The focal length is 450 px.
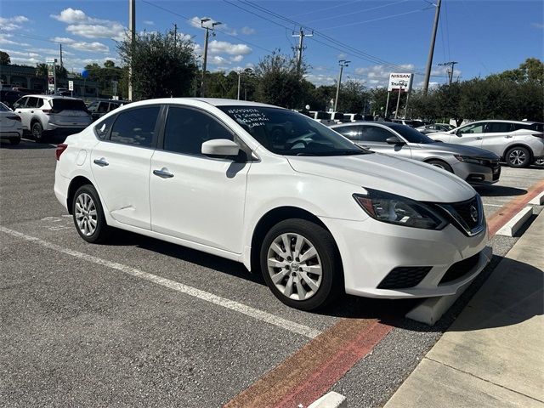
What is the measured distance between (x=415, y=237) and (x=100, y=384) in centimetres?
218

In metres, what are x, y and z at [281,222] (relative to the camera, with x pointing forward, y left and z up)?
(3.51, -0.08, -0.14)

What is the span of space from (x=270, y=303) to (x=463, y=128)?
51.9 ft

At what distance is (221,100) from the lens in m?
4.56

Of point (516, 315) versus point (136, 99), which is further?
point (136, 99)

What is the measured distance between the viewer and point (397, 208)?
3.16 meters

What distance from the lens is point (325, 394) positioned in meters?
2.40

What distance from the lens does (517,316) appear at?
3639 mm

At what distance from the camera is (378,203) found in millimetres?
3176

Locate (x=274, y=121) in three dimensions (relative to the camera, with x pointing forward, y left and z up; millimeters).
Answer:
(4234, -20, 771)

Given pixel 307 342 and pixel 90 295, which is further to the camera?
pixel 90 295

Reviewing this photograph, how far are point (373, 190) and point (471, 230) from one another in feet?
2.89

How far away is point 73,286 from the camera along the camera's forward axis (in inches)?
154

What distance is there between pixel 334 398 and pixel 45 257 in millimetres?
3523

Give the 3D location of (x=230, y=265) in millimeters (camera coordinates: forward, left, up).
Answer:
(4586, 420, -628)

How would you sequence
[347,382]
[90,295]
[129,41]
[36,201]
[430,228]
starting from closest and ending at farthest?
[347,382] < [430,228] < [90,295] < [36,201] < [129,41]

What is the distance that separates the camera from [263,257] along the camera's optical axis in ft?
11.9

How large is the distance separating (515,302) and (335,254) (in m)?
1.83

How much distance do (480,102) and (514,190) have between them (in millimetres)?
30971

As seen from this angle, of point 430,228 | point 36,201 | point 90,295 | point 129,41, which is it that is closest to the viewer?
point 430,228

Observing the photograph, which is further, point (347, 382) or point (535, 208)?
point (535, 208)

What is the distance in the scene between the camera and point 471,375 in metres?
2.80

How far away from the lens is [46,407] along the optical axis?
237 centimetres
